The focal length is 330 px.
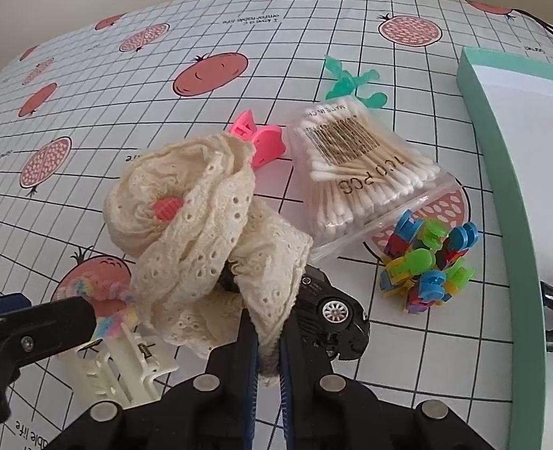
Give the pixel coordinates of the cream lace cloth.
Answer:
(204, 239)

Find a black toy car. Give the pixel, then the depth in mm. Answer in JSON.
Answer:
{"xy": [331, 314], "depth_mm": 121}

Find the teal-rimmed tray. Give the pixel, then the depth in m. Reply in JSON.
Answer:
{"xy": [503, 196], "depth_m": 0.152}

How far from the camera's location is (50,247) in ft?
0.679

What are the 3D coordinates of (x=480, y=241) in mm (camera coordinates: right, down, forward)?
(110, 9, 155)

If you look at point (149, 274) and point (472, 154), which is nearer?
point (149, 274)

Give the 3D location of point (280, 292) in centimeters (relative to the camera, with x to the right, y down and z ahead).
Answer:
(0.1, 2.3, 11.2)

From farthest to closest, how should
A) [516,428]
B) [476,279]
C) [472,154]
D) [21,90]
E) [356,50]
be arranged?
[21,90], [356,50], [472,154], [476,279], [516,428]

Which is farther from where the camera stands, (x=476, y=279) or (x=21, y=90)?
(x=21, y=90)

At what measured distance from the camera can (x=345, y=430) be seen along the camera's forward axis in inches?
2.42

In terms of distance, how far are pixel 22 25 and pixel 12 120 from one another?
50.3 centimetres

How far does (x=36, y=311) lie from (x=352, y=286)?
0.137 m

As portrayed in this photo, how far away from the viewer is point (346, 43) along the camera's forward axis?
26.6 cm

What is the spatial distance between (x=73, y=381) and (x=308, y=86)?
0.246 m

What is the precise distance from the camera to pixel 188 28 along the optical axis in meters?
0.346

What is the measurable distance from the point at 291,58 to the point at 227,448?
0.929 ft

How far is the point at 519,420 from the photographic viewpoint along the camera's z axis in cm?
9.8

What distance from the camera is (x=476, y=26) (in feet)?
0.861

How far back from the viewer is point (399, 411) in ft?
0.231

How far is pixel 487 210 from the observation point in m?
0.163
